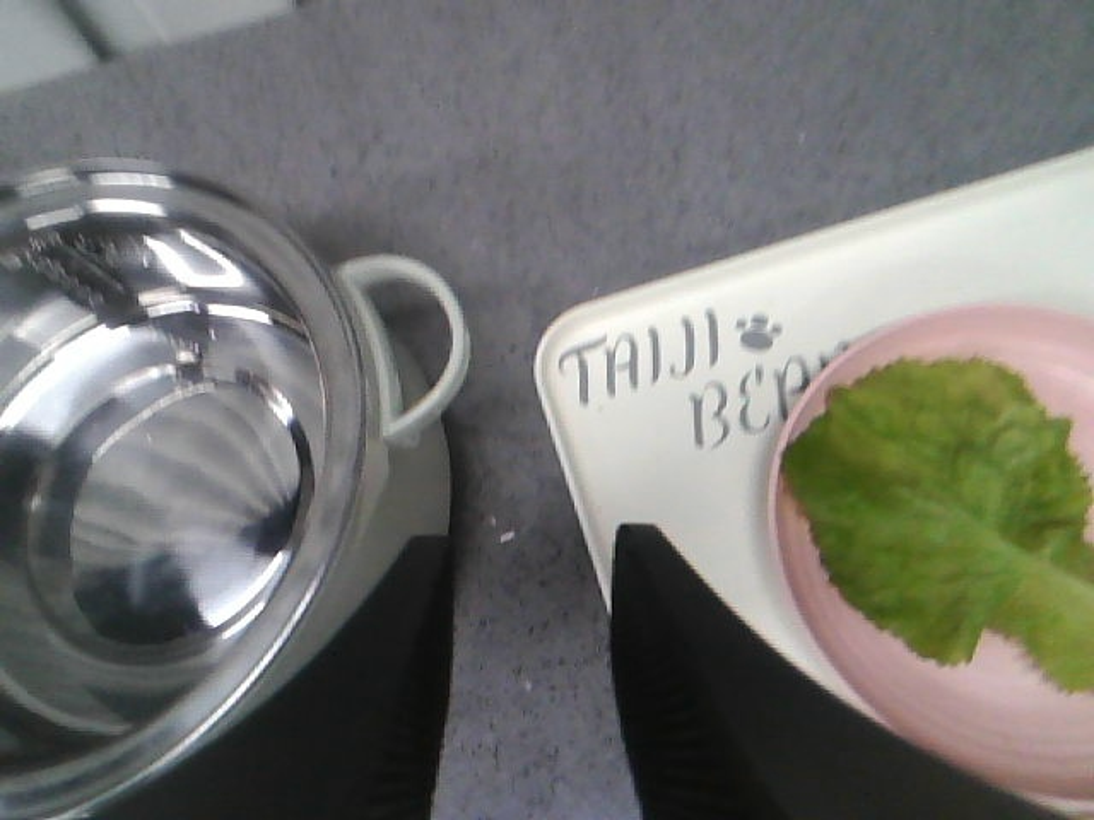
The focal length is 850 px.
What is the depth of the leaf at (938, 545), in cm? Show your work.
Actual span ≈ 12.4 cm
Edges: (938, 361), (938, 660)
Span in the image = 660 - 361 = 299 px
Distance = focal length · actual span / span in the image = 850 · 12.4 / 299 = 35.3 cm
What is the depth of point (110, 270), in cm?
36.5
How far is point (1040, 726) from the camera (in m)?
0.33
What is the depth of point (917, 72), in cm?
44.7
